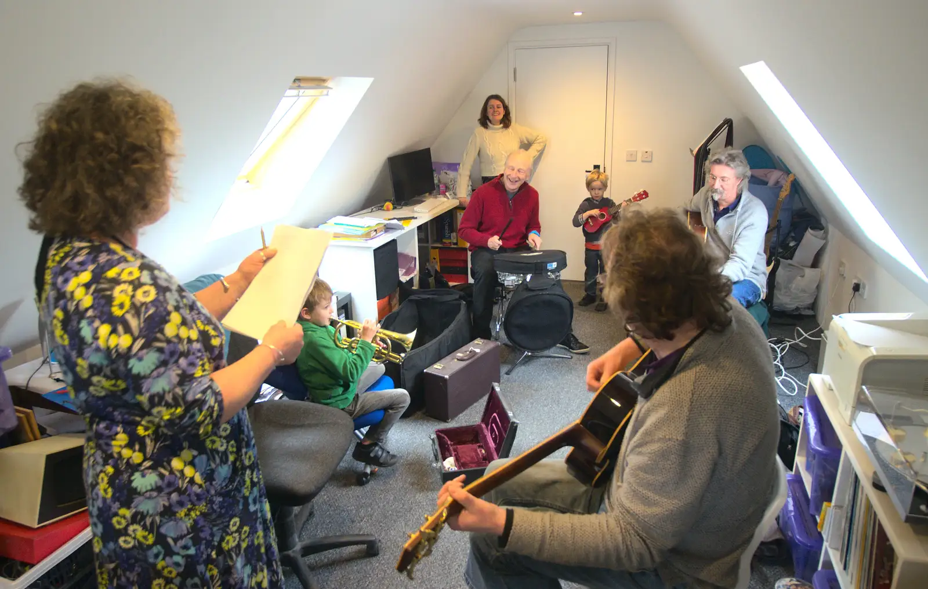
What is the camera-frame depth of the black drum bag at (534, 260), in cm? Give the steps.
Edge pixels: (493, 265), (566, 260)
Physical size parallel to the image plane ≈ 39.5 cm
Size in the image = √((566 − 493)² + (265 − 260)²) = 73 px
Focal length ≈ 630 px
Distance from the camera = focal length × physical size ÷ size in the image = 630 × 39.5 ÷ 73 = 340.9 cm
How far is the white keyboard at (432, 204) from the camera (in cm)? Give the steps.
Edge pixels: (414, 212), (446, 197)
Physical size parallel to the image plane ≈ 24.2 cm
Size in the image = √((446 − 414)² + (212 − 197)²) = 35 px
Distance from the camera = focal length × physical size ÷ size in the image = 630 × 24.2 ÷ 35 = 435.6 cm
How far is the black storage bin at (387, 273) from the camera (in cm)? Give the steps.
Edge pixels: (385, 243), (388, 295)
Physical size parallel to the image plane ≈ 30.2 cm
Size in the image = √((388 − 385)² + (295 − 243)²) = 52 px
Distance from the camera = focal length × physical size ÷ size in the image = 630 × 30.2 ÷ 52 = 365.9 cm
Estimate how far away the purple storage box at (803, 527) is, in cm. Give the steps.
Edge pixels: (787, 474), (816, 570)
Physical size parallel to the image plane ≈ 30.3 cm
Size in the image = √((816 − 787)² + (570 − 474)²) = 100 px
Distance from the camera = focal length × physical size ÷ size in the image = 630 × 30.3 ÷ 100 = 190.9 cm
